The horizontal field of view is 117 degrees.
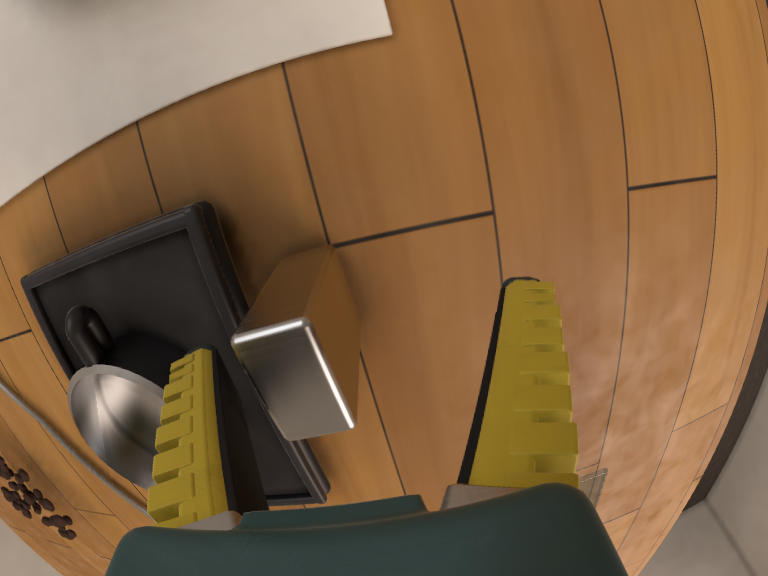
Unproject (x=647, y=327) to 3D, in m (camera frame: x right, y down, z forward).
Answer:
(0.171, 0.026, 0.202)

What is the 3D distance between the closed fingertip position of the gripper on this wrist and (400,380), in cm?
7.8

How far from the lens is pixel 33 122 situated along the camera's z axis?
0.442 ft

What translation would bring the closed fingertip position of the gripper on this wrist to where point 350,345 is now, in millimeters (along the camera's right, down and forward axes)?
(-4, 1, 10)

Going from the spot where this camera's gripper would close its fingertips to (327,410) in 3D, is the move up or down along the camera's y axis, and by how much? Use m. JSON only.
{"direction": "down", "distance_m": 0.018}

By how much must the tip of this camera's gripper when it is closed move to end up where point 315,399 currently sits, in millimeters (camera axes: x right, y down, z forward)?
(-13, 14, -23)

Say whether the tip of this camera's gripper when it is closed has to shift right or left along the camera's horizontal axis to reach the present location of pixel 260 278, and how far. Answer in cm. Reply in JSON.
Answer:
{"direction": "left", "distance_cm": 5.3}

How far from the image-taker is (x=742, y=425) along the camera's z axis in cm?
141.5

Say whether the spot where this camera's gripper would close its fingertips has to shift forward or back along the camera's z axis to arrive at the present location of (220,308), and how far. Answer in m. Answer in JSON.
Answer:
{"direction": "forward", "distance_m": 0.022}

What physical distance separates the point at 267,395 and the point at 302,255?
0.240 feet

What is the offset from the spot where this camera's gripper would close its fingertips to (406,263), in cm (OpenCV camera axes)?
(2.0, -3.4, 4.2)

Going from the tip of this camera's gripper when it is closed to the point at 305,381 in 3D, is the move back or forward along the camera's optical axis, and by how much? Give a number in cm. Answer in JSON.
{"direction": "back", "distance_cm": 2.6}

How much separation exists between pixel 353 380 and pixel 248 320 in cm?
4.5

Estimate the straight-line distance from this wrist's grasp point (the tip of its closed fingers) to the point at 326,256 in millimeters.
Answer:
42

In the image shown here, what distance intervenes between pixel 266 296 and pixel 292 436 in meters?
0.051

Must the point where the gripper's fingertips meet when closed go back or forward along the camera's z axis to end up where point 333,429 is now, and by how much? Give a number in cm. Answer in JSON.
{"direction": "back", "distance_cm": 1.8}

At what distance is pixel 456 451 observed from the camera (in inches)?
9.21

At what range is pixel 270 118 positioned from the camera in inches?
5.97

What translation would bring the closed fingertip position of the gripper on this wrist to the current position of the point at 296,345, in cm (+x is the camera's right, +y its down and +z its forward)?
(-1.7, -0.5, -3.2)

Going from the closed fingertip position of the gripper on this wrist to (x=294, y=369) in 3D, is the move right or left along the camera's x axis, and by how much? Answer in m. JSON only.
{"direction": "left", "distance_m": 0.018}
